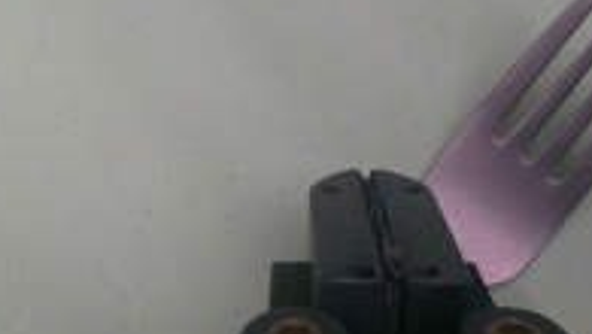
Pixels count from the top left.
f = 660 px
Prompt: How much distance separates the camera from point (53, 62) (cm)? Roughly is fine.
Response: 12 centimeters

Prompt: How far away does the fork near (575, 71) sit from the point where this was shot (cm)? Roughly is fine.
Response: 12 centimeters

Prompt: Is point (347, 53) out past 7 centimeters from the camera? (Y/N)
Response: Y

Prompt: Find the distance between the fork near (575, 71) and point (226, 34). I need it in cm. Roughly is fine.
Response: 6 centimeters

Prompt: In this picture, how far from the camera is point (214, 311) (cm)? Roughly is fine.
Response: 11 centimeters

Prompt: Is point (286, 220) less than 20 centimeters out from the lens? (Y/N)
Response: Y

